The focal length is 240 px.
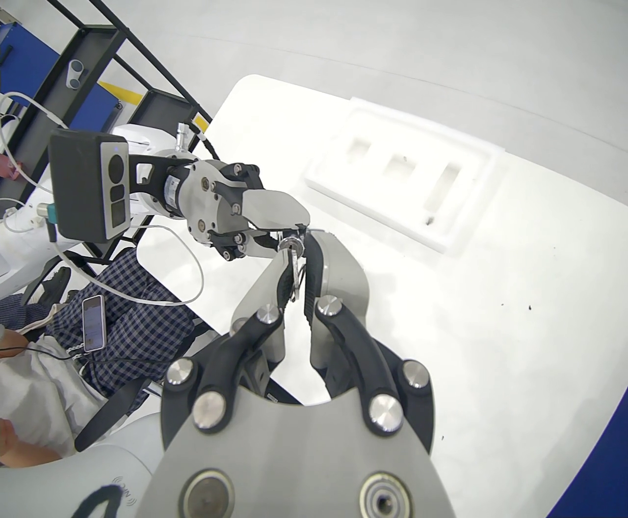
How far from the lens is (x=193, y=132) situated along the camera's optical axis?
25.7 cm

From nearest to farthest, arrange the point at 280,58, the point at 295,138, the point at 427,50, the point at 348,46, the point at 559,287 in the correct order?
the point at 559,287
the point at 295,138
the point at 427,50
the point at 348,46
the point at 280,58

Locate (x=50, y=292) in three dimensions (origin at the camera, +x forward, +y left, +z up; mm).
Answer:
(1167, 1386, -226)

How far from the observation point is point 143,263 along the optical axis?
0.60 meters

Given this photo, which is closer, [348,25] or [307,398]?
[307,398]

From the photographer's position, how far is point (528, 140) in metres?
0.93

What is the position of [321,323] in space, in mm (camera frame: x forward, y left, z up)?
(89, -5, -28)

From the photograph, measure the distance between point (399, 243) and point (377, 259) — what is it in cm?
5.3

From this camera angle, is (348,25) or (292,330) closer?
(292,330)

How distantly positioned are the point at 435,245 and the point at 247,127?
1.704 ft

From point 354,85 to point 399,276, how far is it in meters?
1.21

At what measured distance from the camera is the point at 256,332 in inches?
3.20

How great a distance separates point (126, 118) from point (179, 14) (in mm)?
1018

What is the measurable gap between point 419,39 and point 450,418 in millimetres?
1647

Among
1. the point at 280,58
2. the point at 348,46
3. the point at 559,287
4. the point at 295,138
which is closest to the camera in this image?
the point at 559,287

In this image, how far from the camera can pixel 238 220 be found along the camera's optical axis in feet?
0.71

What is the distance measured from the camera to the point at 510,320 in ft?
1.23

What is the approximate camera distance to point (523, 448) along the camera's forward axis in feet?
1.09

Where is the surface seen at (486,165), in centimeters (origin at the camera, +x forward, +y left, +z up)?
(39.6, -31.5, 15.1)

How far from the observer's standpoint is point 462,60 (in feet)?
3.54

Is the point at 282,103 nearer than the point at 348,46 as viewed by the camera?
Yes

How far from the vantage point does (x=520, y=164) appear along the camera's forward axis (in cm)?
40.8

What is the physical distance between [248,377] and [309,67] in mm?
1645
